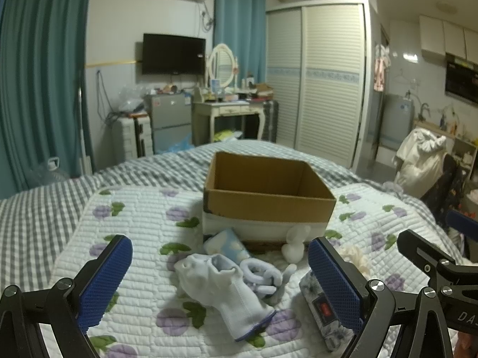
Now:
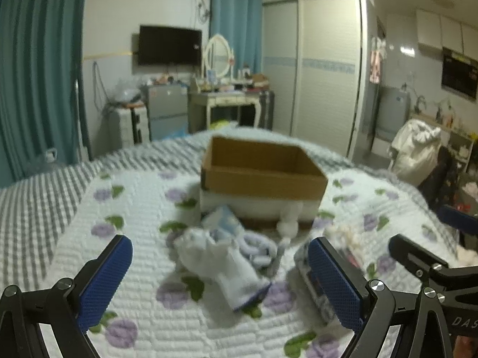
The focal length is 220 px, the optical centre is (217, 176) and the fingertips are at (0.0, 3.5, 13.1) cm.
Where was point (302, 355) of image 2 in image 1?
out of view
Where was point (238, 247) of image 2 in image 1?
[242, 275]
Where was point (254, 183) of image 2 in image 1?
[259, 206]
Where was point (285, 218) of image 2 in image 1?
[291, 241]
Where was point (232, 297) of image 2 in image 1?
[234, 328]
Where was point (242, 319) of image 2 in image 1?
[244, 347]
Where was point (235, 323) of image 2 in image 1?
[237, 352]
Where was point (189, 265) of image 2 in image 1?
[190, 293]
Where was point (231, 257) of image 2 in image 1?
[234, 287]
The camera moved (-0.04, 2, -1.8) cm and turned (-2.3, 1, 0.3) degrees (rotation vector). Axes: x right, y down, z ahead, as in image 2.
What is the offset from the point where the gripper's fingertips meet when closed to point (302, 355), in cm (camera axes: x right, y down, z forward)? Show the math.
In image 1: out of view, so can't triangulate
Depth by eye ≈ 17.8 cm
Right of the camera ≈ 9.8 cm
Down from the camera ≈ 20.8 cm
From the fingertips = (right, down, depth) - fingertips = (9.8, 20.8, 17.8) - (0.0, 3.5, 13.1) = (9.8, 17.3, 4.7) cm
Is that point where the fingertips would close? no
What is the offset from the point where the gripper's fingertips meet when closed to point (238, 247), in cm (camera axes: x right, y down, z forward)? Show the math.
In image 1: (242, 275)
Lens distortion: too large to triangulate
Depth by eye ≈ 27.0 cm
Right of the camera ≈ 2.7 cm
Down from the camera ≈ 9.0 cm
From the fingertips = (right, down, depth) - fingertips = (2.7, 9.0, 27.0) - (0.0, 3.5, 13.1) = (2.7, 5.5, 13.9) cm
Is that point where the fingertips would close? no
